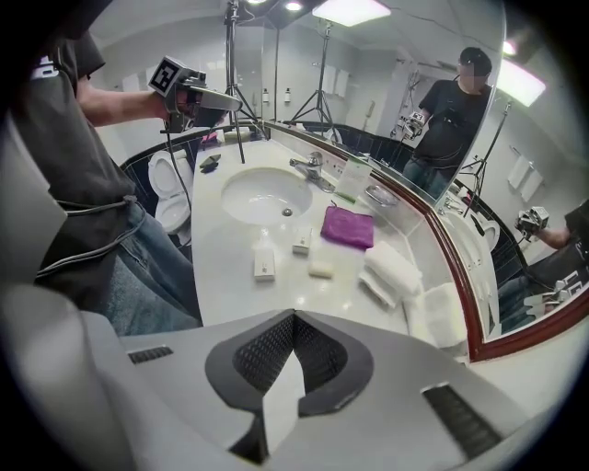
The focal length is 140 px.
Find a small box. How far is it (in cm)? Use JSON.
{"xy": [301, 246], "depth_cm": 31.8}
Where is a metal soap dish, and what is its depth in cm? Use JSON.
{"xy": [381, 195], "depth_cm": 40.0}
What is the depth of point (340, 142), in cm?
170.3
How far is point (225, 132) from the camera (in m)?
1.08
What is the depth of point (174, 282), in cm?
31.9
